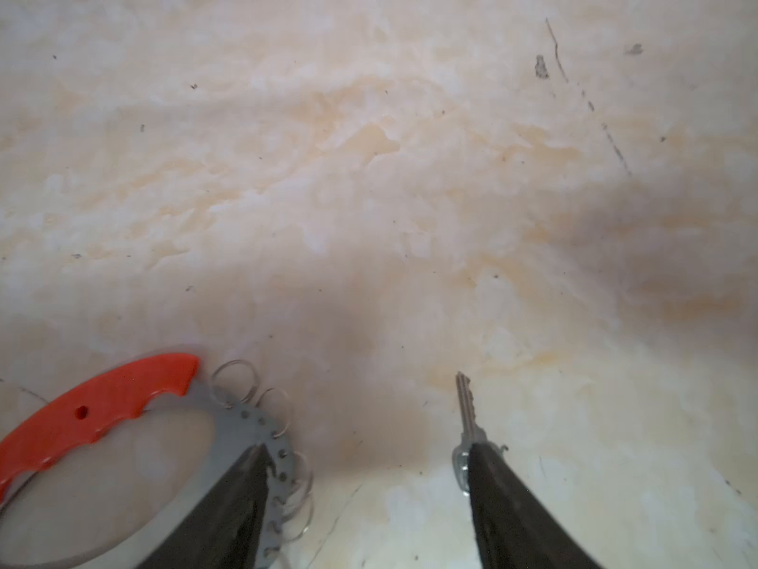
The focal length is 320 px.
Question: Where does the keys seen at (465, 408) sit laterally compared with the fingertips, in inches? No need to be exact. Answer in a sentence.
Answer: Laterally, the keys seen at (465, 408) lies away from the gripper tips by 2 in right.

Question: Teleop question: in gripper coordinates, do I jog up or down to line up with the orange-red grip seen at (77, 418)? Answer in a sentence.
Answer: To aim directly at the orange-red grip seen at (77, 418), the end effector must shift, in its own frame, down.

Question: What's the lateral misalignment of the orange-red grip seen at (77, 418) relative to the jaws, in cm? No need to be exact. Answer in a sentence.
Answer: The horizontal offset in the image from the tool tip to the orange-red grip seen at (77, 418) is 15 cm left.

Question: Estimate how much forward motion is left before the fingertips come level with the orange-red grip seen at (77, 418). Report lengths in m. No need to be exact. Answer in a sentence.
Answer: Projected onto the approach axis, the distance from the fingertips to the orange-red grip seen at (77, 418) comes to 0.06 m.

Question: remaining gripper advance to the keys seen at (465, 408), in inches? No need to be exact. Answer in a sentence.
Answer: Depth-wise, along the approach, the keys seen at (465, 408) lies in front of the fingers by 2 in.

